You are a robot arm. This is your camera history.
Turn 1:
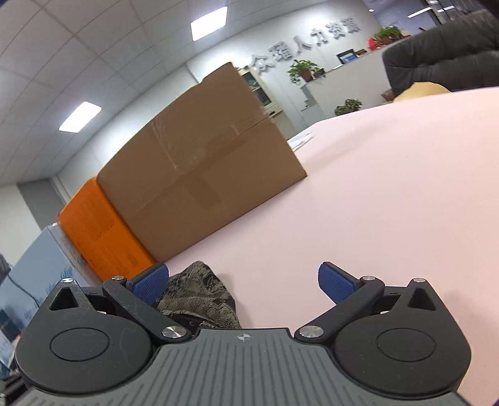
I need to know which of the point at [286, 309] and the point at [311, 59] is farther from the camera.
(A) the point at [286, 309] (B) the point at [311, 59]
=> B
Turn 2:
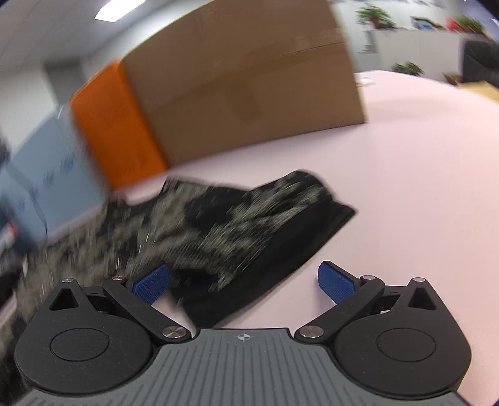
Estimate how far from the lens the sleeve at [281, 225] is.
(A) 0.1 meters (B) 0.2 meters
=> B
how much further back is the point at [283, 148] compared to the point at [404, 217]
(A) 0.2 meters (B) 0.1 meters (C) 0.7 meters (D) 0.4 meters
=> A
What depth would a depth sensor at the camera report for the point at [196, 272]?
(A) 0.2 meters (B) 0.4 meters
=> A
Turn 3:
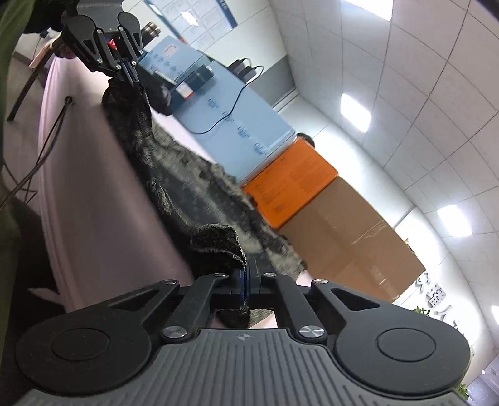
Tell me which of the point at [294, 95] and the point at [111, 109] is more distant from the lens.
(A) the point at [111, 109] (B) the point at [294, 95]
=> B
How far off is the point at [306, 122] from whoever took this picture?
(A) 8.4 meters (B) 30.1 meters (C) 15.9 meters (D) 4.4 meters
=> D
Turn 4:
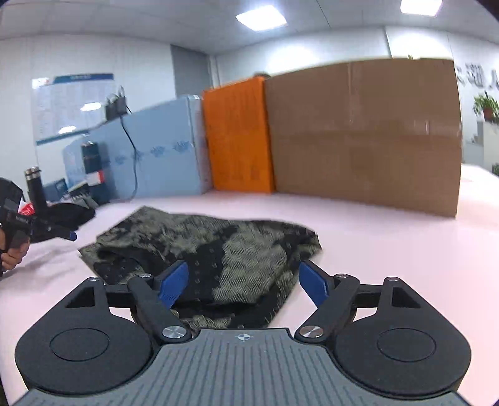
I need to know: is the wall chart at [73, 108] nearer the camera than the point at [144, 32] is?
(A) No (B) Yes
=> B
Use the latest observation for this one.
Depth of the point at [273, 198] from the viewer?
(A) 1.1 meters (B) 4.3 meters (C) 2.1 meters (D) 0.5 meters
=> D
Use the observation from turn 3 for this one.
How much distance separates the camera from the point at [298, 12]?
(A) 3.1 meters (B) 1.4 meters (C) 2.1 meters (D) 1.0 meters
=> C
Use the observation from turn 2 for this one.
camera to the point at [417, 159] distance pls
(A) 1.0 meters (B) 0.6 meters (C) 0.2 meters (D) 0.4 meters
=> C
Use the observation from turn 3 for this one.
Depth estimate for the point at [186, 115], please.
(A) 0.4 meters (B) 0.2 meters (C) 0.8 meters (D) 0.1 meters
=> C
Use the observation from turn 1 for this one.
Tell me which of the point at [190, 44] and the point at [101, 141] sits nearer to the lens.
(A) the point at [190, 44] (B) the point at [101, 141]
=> A
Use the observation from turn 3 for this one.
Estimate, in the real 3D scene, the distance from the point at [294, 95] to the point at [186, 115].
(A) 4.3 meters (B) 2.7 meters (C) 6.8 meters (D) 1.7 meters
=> A
